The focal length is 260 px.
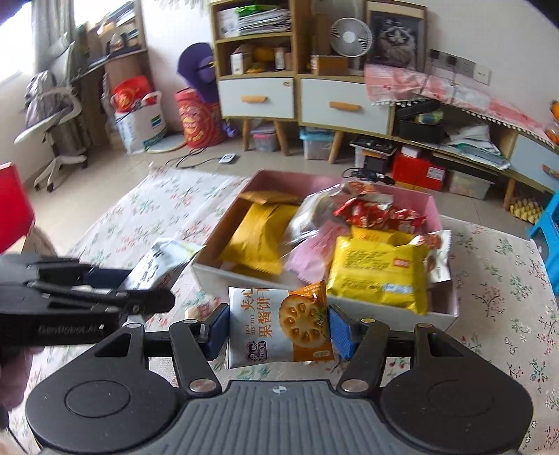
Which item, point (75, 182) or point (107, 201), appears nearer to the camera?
point (107, 201)

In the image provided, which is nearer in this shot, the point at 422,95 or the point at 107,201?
the point at 422,95

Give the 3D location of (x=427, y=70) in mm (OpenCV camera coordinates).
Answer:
(655, -792, 824)

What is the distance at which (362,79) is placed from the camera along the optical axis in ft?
2.643

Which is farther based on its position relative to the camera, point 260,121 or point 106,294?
point 260,121

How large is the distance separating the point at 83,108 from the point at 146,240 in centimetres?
210.5

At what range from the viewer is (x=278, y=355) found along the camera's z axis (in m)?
0.122

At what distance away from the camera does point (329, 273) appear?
0.792 feet

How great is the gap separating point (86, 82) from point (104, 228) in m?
1.972

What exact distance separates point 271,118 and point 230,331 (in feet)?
3.705

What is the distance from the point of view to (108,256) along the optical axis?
0.327 metres

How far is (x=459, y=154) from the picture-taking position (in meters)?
0.790

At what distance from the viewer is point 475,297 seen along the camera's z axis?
0.796 ft

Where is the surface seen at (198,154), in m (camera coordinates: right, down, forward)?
(-0.448, -0.507, 1.304)

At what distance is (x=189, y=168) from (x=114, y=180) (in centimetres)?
52.0

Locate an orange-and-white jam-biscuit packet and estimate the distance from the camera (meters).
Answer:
(280, 324), 0.126 meters

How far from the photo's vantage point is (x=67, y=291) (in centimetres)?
10.8

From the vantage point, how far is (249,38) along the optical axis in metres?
0.821
